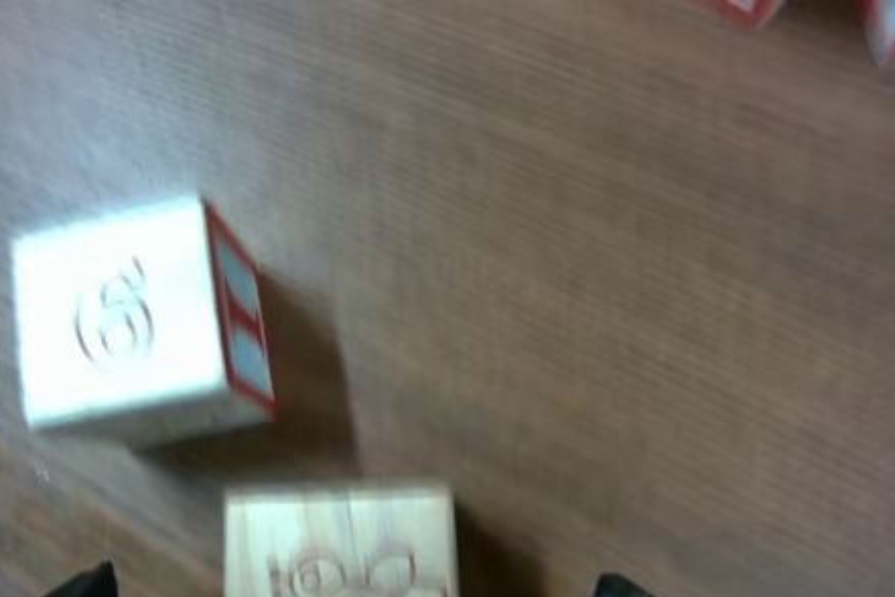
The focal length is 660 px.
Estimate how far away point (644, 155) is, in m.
0.120
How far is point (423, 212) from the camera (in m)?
0.123
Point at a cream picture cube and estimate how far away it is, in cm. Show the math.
Pixel: (141, 327)
Opposite edges: (20, 341), (259, 307)
Span in pixels = √((259 - 20)² + (341 - 307)²) = 241 px
True span ≈ 3.6 cm
Depth = focal length × true span / span in pixels = 660 × 3.6 / 241 = 9.9 cm
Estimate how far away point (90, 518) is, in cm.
12.0
